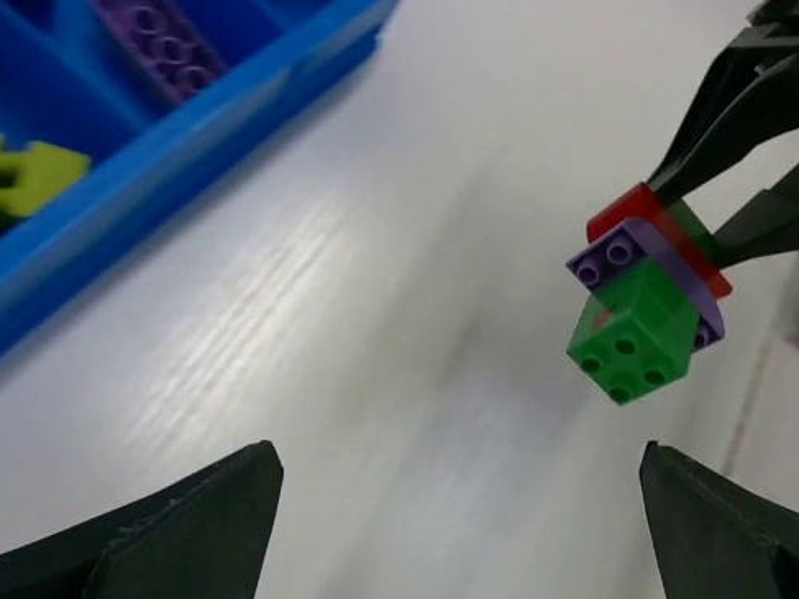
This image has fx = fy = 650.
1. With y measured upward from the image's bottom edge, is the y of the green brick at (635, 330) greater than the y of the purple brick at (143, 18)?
no
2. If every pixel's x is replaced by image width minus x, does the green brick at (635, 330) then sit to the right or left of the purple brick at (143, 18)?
left
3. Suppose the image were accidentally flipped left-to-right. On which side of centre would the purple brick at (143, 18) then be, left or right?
right
